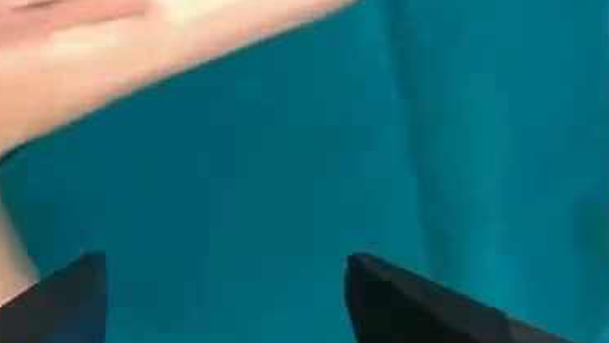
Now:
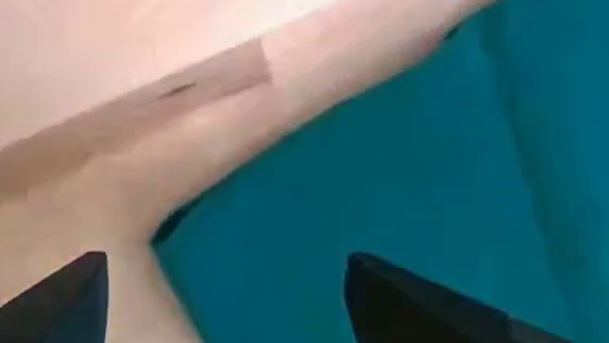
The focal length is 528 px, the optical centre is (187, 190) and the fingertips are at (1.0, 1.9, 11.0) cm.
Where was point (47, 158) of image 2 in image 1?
out of view
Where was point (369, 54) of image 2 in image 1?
[267, 8]
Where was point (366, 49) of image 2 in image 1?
[264, 2]
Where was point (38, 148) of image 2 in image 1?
out of view
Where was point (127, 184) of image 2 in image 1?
out of view
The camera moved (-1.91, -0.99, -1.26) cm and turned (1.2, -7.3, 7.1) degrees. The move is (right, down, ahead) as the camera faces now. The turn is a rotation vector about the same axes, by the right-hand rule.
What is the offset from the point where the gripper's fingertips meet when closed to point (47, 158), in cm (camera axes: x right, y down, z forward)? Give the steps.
In image 1: out of view, so can't triangulate
Depth ≈ 12.1 cm
Right of the camera = (x − centre x) × depth ÷ focal length = (47 − 187) × 12.1 ÷ 528 = -3.2 cm
Down from the camera = (y − centre y) × depth ÷ focal length = (158 − 190) × 12.1 ÷ 528 = -0.7 cm
Offset = (right, down, depth) − fingertips = (-3.2, -0.7, 12.1) − (1.0, 1.9, 11.0) = (-4.2, -2.6, 1.1) cm
Between the fingers? no
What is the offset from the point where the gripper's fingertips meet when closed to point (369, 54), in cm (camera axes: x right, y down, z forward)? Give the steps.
In image 1: (267, 8)
Lens distortion: small
Corrected for the turn = (267, 8) rotated by (-1.2, 7.3, -7.1) degrees = (313, 3)
Parallax in x = 313 − 369 = -56 px
Pixels from centre = 313 − 187 = 126 px
Depth = (focal length × move right − pixels from centre × move ahead) ÷ parallax = (528 × (-1.91) − 126 × (-1.26)) ÷ (-56) = (-1008.48 − (-158.76)) ÷ (-56) = -849.72 ÷ (-56) = 15.2 cm
Right of the camera = (x − centre x) × depth ÷ focal length = (369 − 187) × 15.2 ÷ 528 = 5.2 cm
Down from the camera = (y − centre y) × depth ÷ focal length = (54 − 190) × 15.2 ÷ 528 = -3.9 cm
Offset = (right, down, depth) − fingertips = (5.2, -3.9, 15.2) − (1.0, 1.9, 11.0) = (4.2, -5.8, 4.2) cm
Between the fingers? no
